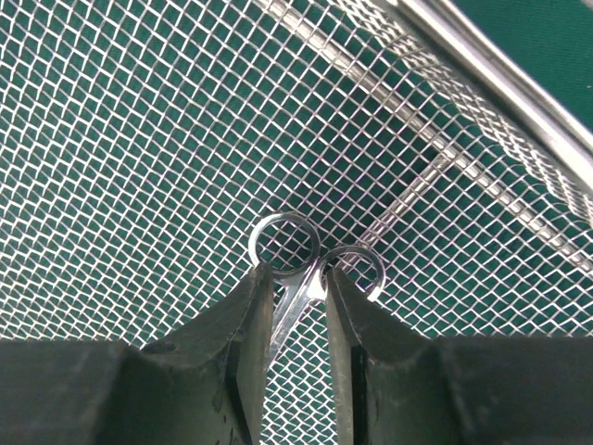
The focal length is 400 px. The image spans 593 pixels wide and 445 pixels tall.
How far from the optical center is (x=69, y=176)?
0.156m

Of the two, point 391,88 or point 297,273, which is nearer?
point 391,88

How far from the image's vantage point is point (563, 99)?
12.2 cm

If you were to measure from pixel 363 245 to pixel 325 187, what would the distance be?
0.026 m

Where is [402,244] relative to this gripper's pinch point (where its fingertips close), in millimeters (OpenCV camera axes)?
(38, -12, -4)

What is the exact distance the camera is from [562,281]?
0.465ft

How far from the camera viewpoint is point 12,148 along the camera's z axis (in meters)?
0.154

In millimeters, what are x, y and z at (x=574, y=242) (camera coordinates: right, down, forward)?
(97, 7, 136)

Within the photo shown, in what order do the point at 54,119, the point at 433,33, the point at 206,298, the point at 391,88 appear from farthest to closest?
1. the point at 206,298
2. the point at 54,119
3. the point at 391,88
4. the point at 433,33

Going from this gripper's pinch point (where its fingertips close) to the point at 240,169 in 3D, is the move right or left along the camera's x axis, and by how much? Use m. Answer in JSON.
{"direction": "left", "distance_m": 0.020}

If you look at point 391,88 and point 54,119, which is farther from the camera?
point 54,119

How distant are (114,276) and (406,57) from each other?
142 millimetres

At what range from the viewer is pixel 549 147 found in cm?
6.5

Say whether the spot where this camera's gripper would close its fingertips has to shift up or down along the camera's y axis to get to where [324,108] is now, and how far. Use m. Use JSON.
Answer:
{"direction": "up", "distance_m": 0.057}

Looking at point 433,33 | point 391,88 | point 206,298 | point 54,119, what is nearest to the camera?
point 433,33

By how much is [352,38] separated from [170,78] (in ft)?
0.199

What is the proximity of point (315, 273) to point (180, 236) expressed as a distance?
5.5cm

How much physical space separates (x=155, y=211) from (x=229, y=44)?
0.068 metres

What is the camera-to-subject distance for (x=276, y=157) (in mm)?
140

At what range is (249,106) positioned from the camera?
13.4 cm

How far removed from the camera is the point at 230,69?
130mm

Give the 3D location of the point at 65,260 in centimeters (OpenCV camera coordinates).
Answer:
(-9.8, 1.6, 17.1)

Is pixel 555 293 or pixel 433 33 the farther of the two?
pixel 555 293

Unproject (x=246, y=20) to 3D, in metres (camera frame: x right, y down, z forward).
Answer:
(-0.015, -0.062, 0.124)

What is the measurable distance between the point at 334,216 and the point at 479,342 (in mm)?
112

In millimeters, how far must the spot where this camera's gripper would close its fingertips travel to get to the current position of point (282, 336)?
33

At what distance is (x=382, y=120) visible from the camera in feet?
0.426
